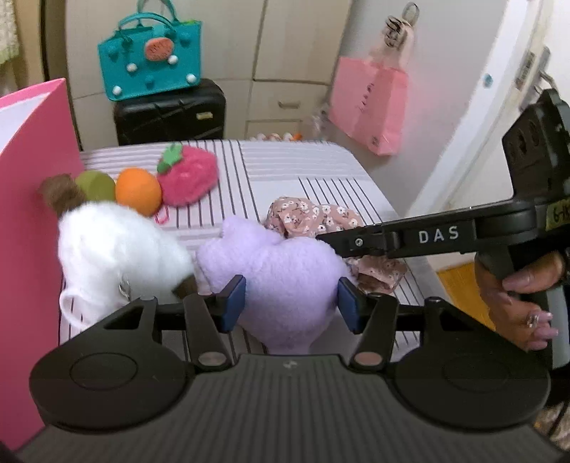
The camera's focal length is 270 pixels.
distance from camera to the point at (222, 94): 72 centimeters.
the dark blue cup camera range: Not found.
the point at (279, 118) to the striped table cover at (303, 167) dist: 85 centimeters.
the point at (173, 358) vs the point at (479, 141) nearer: The point at (173, 358).
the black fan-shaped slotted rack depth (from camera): No black fan-shaped slotted rack in view.
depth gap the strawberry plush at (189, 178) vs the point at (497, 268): 8 centimeters.
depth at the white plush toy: 10 centimeters.
